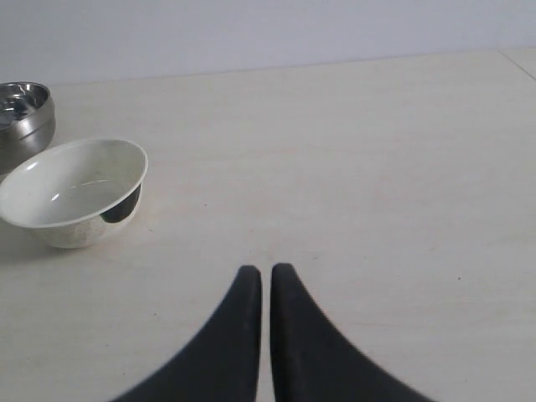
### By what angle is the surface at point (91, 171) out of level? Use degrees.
~74 degrees

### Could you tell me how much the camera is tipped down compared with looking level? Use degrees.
~40 degrees

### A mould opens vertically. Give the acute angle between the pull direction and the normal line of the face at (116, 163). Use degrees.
~70 degrees

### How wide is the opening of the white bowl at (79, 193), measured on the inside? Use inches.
~4.4 in

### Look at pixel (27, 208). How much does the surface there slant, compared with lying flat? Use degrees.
~76 degrees

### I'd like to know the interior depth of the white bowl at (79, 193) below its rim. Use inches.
~1.9 in

